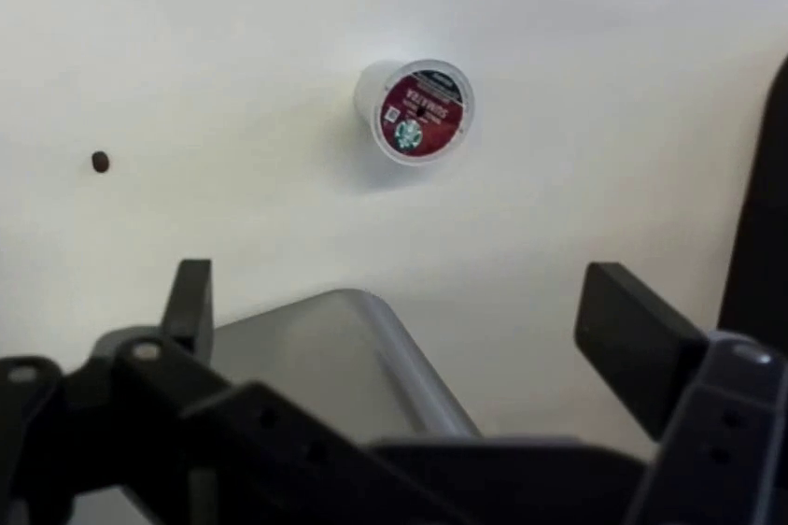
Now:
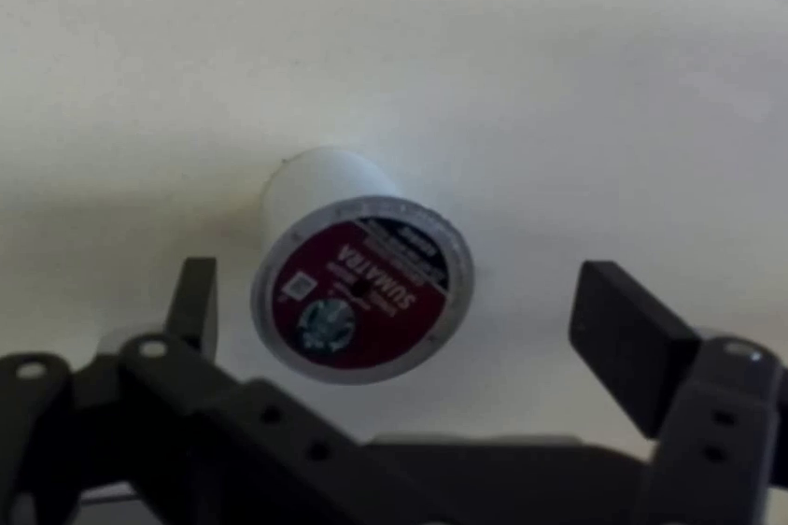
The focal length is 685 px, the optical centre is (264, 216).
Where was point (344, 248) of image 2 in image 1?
[409, 90]
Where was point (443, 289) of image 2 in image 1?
[460, 102]
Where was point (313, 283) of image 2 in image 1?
[398, 112]
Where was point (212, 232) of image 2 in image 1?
[332, 119]
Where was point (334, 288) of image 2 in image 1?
[408, 113]
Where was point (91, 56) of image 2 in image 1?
[261, 36]
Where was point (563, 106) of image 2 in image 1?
[500, 10]
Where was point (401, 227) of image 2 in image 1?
[433, 73]
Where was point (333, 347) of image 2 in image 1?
[414, 144]
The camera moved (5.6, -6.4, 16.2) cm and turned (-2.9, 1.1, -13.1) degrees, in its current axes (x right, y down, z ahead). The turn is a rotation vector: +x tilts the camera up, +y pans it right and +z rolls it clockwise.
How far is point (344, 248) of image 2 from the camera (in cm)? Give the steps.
Same point in image 1: (409, 90)
Lens distortion: small
Corrected for the turn = (409, 90) rotated by (2.9, -1.1, 13.1) degrees = (426, 90)
Parallax in y = 90 - 248 = -158 px
Pixels from centre = 90 - 216 = -126 px
Depth = (focal length × move down - pixels from centre × move ahead) / parallax = (685 × (-6.4) - (-126) × 16.2) / (-158) = (-4384 - (-2041.2)) / (-158) = -2342.8 / (-158) = 14.8 cm
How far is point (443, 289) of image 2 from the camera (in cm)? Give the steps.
Same point in image 1: (460, 102)
Lens distortion: small
Corrected for the turn = (460, 102) rotated by (2.9, -1.1, 13.1) degrees = (472, 113)
Parallax in y = 113 - 289 = -176 px
Pixels from centre = 113 - 216 = -103 px
Depth = (focal length × move down - pixels from centre × move ahead) / parallax = (685 × (-6.4) - (-103) × 16.2) / (-176) = (-4384 - (-1668.6)) / (-176) = -2715.4 / (-176) = 15.4 cm
